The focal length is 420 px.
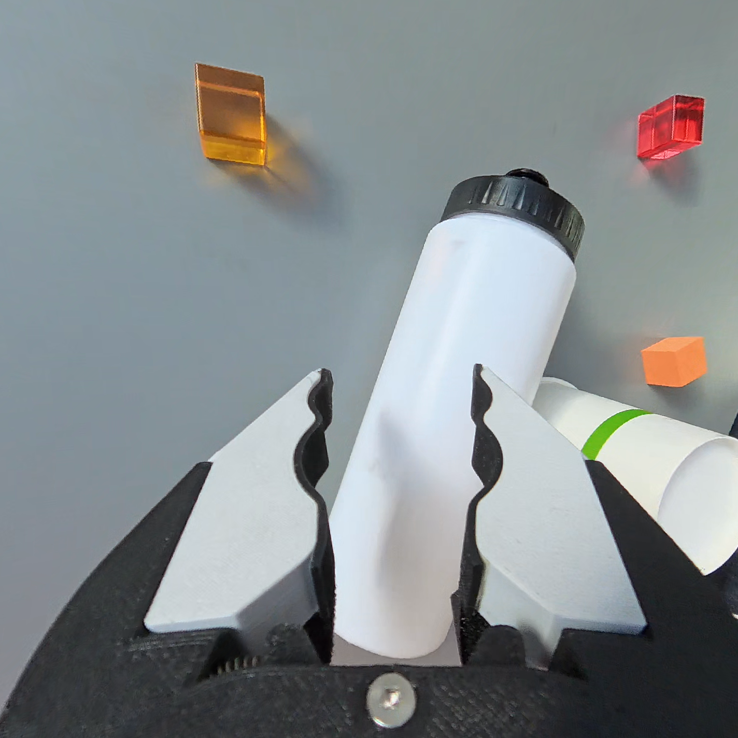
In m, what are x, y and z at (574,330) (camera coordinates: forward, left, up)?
(0.260, -0.134, 0.023)

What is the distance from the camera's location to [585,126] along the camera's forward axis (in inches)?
9.82

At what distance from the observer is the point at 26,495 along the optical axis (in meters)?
0.189

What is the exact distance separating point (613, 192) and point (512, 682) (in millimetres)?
293

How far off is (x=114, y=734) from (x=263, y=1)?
0.825 feet

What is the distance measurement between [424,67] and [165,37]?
0.115m

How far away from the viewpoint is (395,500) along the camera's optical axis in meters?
0.162

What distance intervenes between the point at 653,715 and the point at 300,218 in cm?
21.2

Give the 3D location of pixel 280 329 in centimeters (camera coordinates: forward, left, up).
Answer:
(21.3, 4.1, 1.8)

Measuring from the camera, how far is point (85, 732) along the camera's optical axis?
50mm

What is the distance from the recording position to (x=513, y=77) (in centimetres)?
23.5

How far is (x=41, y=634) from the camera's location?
0.193 m

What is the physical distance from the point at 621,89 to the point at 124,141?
0.269 meters

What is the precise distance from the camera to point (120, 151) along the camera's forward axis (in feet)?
0.626

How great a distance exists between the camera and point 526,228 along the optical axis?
16.8 centimetres

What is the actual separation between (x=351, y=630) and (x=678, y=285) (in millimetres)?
303

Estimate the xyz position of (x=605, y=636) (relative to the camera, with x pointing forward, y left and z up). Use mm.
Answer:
(54, -35, -39)

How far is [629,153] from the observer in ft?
0.853
